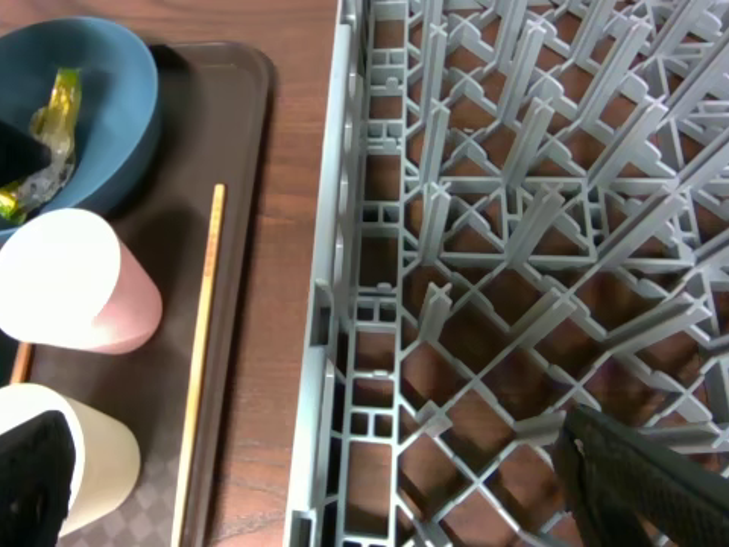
Suppose the brown serving tray at (216, 75) gets flicked horizontally so it leaves the picture as soon as possible. Does it go left or right?
Left.

Bucketing x into two bins where bin 0 is the left half, which does the part of the brown serving tray at (216, 75) fall in, column 0 or column 1?
Column 0.

Of left or right, which half of the picture contains the part of the small light-blue bowl at (3, 84)?
Left.

